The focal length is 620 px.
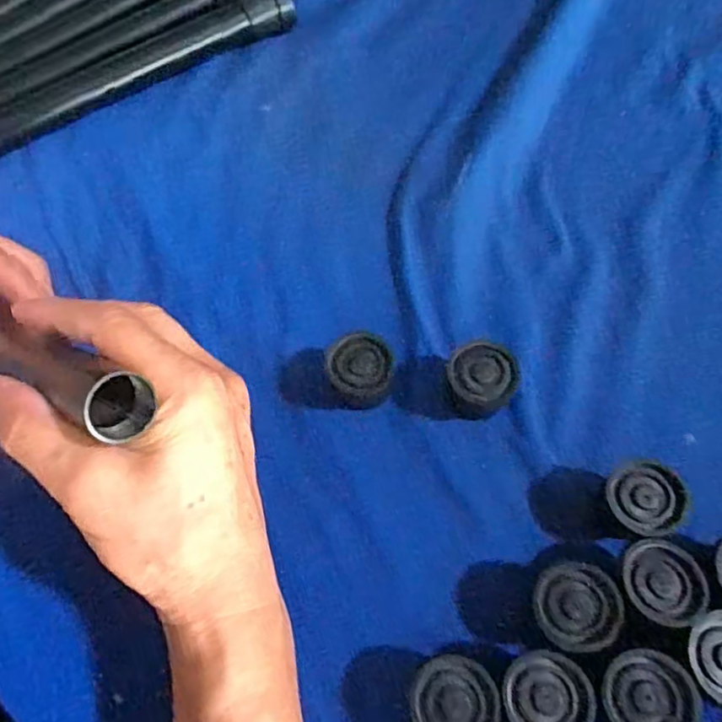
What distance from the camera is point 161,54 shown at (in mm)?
433

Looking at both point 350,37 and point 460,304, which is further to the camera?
point 350,37

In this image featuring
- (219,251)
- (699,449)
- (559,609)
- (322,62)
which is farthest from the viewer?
(322,62)

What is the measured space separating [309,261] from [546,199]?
0.494 ft

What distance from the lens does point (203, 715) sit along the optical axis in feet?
0.711

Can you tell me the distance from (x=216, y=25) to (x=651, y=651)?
18.01 inches

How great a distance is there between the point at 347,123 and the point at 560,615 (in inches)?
12.80

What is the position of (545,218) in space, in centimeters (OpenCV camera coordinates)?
(11.2, -8.6, 37.7)

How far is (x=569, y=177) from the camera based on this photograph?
38.9cm

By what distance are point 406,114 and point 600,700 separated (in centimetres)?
35.2

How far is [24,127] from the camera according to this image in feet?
1.385

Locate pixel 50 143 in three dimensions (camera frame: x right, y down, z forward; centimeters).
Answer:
(-21.2, -14.8, 42.2)

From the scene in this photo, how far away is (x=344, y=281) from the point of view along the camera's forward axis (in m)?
0.375

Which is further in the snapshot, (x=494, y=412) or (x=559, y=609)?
(x=494, y=412)

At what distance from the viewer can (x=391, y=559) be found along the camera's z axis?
302 mm

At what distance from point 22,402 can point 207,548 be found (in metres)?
0.086

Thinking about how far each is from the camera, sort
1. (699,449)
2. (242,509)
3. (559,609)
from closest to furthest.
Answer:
(242,509) → (559,609) → (699,449)

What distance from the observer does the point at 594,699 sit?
0.246 metres

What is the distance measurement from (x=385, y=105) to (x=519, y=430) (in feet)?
0.791

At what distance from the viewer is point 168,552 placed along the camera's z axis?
21.8 centimetres

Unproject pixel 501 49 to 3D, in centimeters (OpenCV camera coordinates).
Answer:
(9.8, -21.8, 43.4)

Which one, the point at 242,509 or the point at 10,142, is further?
the point at 10,142

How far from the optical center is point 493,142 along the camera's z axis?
0.398 m
